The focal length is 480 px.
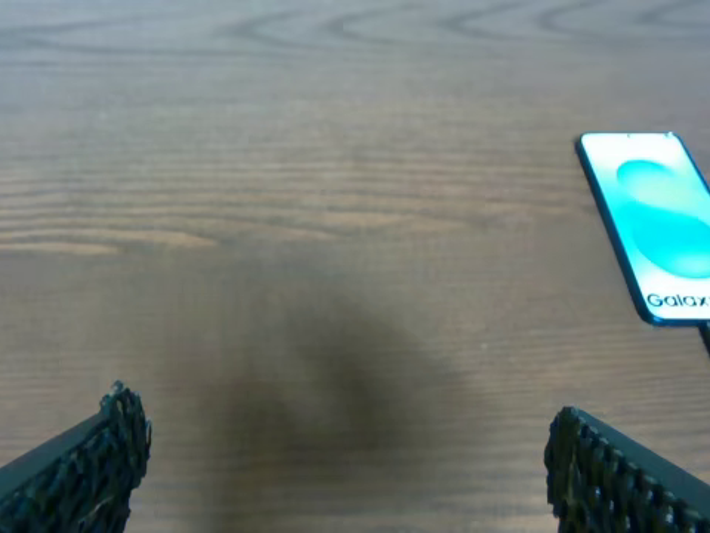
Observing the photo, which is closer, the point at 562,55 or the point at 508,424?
the point at 508,424

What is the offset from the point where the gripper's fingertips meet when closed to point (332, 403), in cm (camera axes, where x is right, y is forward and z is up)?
(-0.9, 14.8, -3.5)

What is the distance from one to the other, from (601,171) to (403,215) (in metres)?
0.145

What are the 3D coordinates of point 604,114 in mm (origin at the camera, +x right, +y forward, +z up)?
(198, 384, 121)

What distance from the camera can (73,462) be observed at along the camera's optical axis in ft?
0.245

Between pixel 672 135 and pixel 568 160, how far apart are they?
82mm

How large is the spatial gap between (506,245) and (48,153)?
1.074ft

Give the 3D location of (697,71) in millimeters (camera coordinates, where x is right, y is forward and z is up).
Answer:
(300, 422, 170)

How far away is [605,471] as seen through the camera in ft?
0.254

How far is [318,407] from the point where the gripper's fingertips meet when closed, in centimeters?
15.2

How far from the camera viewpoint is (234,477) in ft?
0.727

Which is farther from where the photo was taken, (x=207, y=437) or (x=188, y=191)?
(x=188, y=191)

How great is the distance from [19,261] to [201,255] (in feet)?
0.363

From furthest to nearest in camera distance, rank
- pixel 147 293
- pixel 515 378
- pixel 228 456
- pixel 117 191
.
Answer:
pixel 117 191 → pixel 147 293 → pixel 515 378 → pixel 228 456

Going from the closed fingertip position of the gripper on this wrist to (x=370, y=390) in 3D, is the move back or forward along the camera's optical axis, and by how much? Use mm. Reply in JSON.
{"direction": "forward", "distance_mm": 153}

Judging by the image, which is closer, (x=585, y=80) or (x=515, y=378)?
(x=515, y=378)

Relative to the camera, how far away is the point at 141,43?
42.9 cm

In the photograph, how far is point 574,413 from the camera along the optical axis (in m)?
0.090

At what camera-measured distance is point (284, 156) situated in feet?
1.137

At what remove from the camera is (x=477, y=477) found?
0.737 ft

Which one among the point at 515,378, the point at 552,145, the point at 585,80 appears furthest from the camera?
the point at 585,80

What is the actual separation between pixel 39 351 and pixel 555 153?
35.8cm

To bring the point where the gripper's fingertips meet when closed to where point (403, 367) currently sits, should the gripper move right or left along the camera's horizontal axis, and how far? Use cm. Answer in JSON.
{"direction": "right", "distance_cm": 2.8}

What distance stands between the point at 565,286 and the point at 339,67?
0.261 m

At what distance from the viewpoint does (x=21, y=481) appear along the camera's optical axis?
6.4cm

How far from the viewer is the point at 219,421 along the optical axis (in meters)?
0.237

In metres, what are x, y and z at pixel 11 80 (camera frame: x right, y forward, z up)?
(-0.287, 0.391, 0.155)
